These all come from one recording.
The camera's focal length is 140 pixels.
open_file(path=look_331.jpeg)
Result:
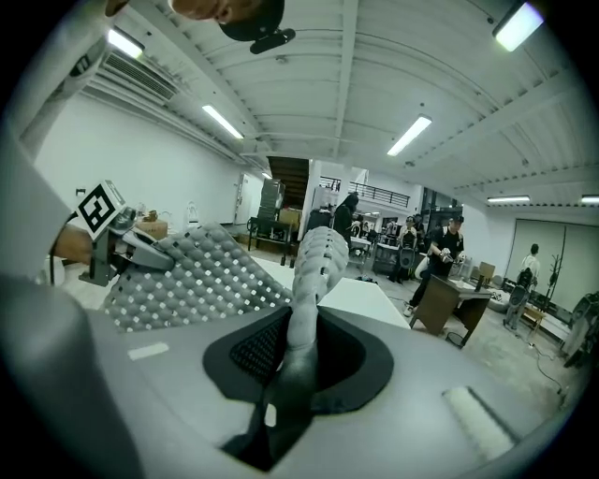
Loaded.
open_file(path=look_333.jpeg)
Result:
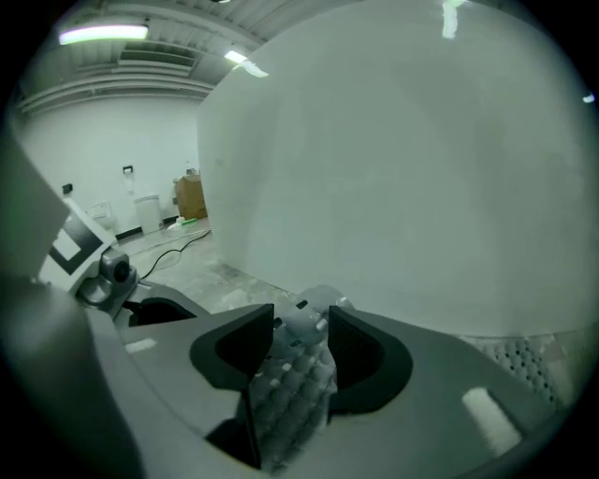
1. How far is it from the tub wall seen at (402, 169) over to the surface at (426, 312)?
roughly 0.7 feet
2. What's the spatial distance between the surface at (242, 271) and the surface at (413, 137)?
I'd say 1.7 feet.
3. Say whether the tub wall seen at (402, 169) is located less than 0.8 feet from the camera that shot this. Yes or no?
Yes.
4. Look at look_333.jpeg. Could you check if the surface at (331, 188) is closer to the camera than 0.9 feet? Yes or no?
Yes.
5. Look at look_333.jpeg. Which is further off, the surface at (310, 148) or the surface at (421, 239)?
The surface at (310, 148) is more distant.
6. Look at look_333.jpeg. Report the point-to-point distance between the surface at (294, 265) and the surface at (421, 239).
roughly 0.8 feet
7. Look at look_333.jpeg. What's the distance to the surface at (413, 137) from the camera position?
I'd say 0.4 feet.
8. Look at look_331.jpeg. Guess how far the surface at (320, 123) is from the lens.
It's roughly 6.9 feet from the lens.
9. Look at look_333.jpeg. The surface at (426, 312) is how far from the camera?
Somewhere near 0.6 feet.
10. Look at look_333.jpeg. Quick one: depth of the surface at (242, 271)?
Looks like 1.4 feet.
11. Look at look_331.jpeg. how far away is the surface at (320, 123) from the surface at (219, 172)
The distance is about 10.9 feet.
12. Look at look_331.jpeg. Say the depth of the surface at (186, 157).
Somewhere near 8.3 feet.
